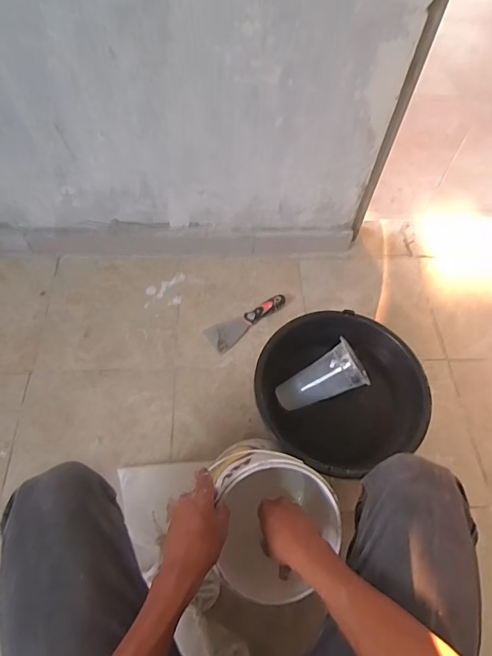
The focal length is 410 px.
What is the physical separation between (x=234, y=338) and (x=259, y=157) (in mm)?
371

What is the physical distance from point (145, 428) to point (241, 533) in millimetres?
260

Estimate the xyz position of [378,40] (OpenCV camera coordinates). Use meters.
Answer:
(0.203, -0.443, 0.623)

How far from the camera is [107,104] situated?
2.224ft

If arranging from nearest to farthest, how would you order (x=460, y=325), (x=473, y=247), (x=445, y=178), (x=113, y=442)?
(x=113, y=442), (x=460, y=325), (x=473, y=247), (x=445, y=178)

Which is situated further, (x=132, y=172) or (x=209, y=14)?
(x=132, y=172)

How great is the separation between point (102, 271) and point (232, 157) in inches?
15.57

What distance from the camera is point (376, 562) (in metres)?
0.469

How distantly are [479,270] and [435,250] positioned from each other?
0.122m

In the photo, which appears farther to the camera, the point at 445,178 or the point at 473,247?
the point at 445,178

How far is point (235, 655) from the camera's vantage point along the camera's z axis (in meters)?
0.615

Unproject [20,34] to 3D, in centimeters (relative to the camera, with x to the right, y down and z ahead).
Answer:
(-32.7, -42.6, 58.4)

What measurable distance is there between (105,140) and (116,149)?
2.4 cm

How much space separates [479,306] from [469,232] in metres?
0.257

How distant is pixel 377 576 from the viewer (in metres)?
0.461

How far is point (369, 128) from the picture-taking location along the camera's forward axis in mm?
748

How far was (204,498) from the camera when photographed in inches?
19.51

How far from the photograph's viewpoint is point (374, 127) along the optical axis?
29.40 inches

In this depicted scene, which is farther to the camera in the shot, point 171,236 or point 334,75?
point 171,236

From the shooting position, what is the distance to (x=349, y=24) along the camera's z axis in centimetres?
60.4

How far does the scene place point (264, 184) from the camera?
33.31 inches

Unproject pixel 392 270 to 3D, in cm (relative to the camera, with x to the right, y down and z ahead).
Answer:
(35.4, -14.0, 98.7)

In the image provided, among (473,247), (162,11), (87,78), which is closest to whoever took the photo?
(162,11)
